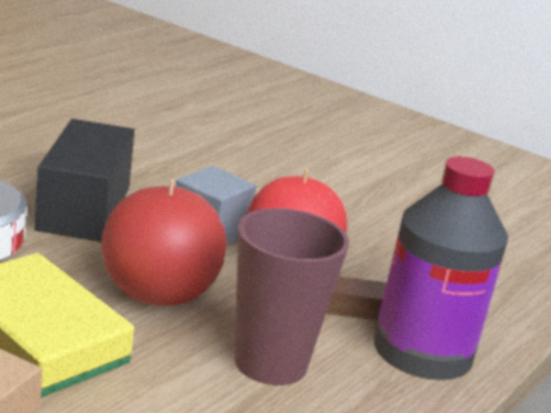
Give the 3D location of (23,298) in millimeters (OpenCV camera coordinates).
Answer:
(-155, 57, 640)

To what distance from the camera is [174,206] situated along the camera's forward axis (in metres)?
0.678

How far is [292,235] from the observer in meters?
0.659

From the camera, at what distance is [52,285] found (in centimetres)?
65.9

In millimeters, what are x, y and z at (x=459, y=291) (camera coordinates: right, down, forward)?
(113, 52, 651)

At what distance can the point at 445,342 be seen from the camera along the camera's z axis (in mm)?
667

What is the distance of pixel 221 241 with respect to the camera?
69.2 centimetres

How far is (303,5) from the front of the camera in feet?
3.880

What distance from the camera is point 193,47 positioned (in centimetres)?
122.4

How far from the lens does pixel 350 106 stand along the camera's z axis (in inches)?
44.13

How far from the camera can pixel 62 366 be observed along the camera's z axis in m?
0.601
